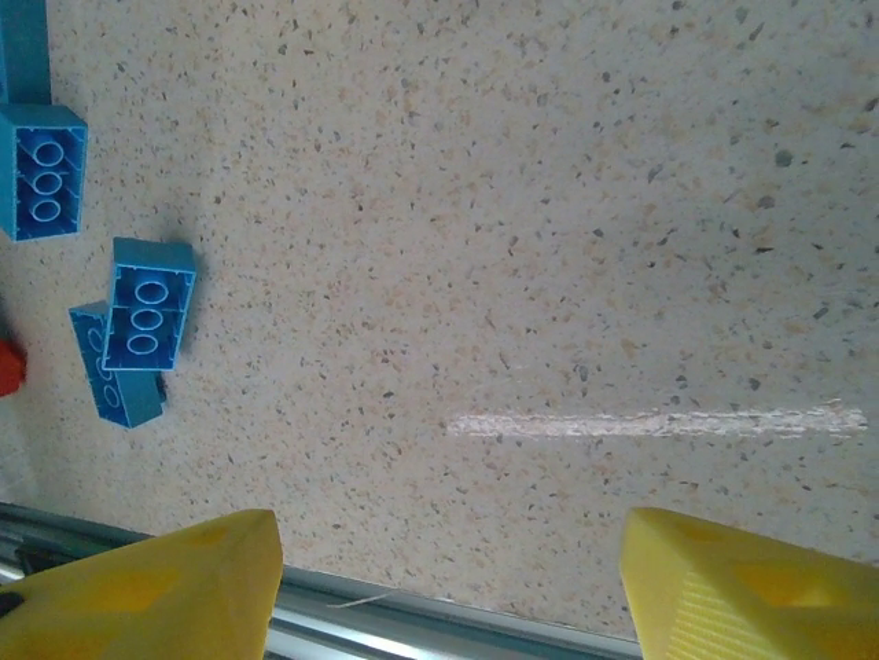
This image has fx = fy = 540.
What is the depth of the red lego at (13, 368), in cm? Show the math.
True size ≈ 3.4 cm
Endpoints: (13, 345), (13, 392)
Size in pixels = 392 - 345 = 47 px
Depth = focal length × true size / size in pixels = 540 × 3.4 / 47 = 39.1 cm
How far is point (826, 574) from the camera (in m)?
0.07
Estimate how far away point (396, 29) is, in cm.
16.3
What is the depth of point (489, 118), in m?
0.16
